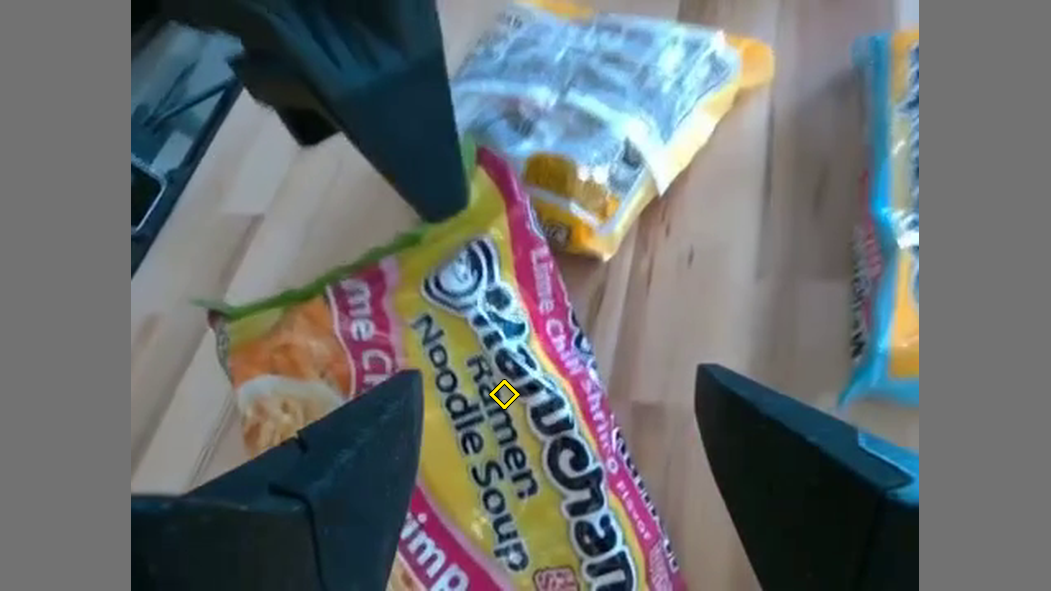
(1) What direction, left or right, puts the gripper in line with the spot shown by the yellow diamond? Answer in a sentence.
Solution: Measured against the claw, the spot shown by the yellow diamond lies left.
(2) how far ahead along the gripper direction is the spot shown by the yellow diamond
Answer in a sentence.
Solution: Measured along the approach axis, the fingertips are short of the spot shown by the yellow diamond by 1.7 cm.
